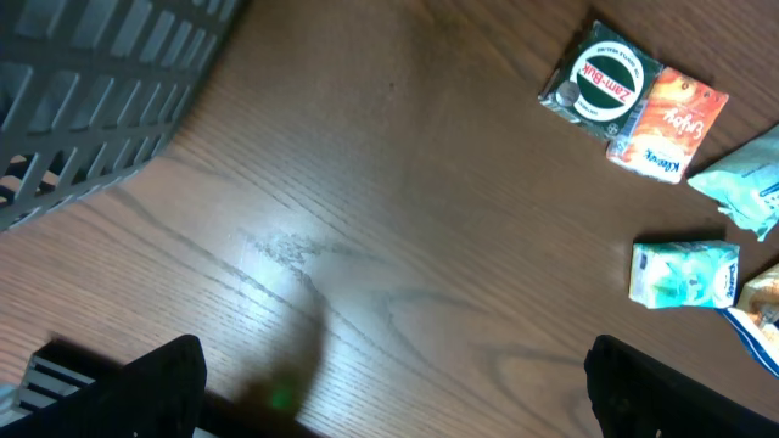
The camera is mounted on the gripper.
- gap fingertips the dark green Zam-Buk box @ <601, 79>: 28.1 centimetres
- the orange packet @ <653, 147> distance from fingertips: 29.3 centimetres
